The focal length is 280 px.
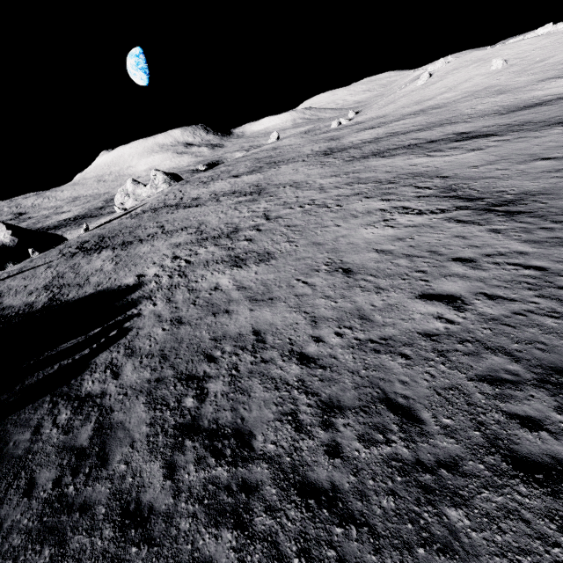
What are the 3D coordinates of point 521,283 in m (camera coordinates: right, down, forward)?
(8.41, 0.08, 9.88)

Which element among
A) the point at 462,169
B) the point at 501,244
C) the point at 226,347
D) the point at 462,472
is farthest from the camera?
the point at 462,169

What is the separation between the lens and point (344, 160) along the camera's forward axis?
41.8 metres

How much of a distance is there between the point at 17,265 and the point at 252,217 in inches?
1415

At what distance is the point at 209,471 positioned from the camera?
6.79 meters

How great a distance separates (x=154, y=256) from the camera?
2466cm

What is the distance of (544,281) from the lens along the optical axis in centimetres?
968

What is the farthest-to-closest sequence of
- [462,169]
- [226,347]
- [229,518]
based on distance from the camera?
[462,169] > [226,347] > [229,518]

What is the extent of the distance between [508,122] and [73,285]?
50.4 metres

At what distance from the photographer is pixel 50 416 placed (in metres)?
10.1

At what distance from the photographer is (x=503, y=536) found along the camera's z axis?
4410 mm

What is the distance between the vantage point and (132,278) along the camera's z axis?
2114 centimetres

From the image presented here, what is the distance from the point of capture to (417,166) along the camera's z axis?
27.8 metres

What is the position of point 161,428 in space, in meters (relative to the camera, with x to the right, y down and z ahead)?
(-3.57, 4.38, 8.36)

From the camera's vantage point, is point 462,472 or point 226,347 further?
point 226,347

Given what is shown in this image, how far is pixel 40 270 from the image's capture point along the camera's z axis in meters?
28.8

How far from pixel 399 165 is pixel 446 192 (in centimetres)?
1194

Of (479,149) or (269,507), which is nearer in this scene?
(269,507)

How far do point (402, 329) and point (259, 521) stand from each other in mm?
6749

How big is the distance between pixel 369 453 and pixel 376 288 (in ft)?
23.1

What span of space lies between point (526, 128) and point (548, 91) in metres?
27.7

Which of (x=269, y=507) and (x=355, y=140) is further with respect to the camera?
(x=355, y=140)

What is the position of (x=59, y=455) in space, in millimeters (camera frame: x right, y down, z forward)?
(-6652, 5203, 8430)
